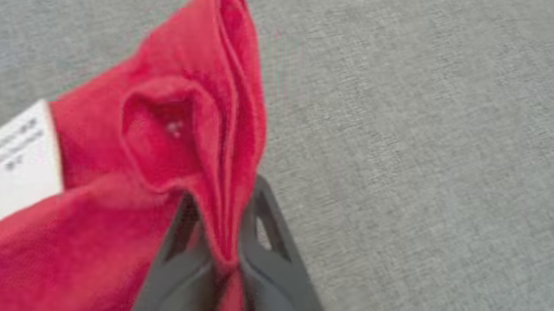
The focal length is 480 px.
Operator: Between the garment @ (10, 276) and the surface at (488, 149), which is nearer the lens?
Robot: the garment @ (10, 276)
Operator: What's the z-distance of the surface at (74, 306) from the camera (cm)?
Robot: around 13.3 cm
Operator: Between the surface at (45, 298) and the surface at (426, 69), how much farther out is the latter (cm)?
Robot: around 8.4 cm
